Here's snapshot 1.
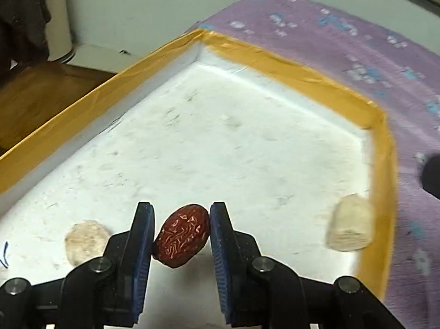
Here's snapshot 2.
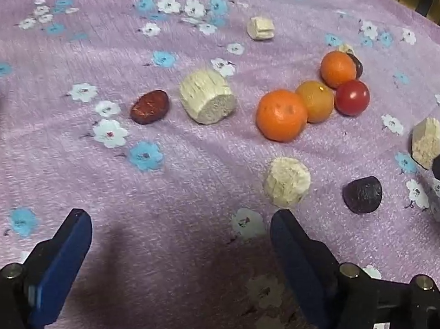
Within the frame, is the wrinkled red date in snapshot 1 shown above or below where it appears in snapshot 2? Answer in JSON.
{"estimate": "below"}
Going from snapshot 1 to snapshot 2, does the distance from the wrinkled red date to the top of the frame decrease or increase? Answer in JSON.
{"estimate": "decrease"}
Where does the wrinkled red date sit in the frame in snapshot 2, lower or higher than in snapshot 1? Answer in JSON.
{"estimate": "higher"}
